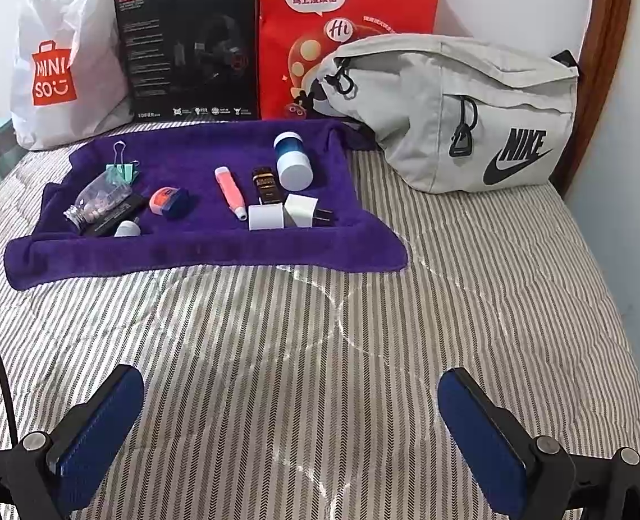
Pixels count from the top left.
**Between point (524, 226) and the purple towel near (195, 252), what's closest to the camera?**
purple towel near (195, 252)

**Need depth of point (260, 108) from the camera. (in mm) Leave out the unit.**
472

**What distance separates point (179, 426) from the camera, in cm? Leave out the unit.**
20.1

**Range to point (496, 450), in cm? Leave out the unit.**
7.0

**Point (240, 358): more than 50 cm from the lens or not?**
No

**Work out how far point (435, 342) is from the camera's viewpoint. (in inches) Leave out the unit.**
10.4

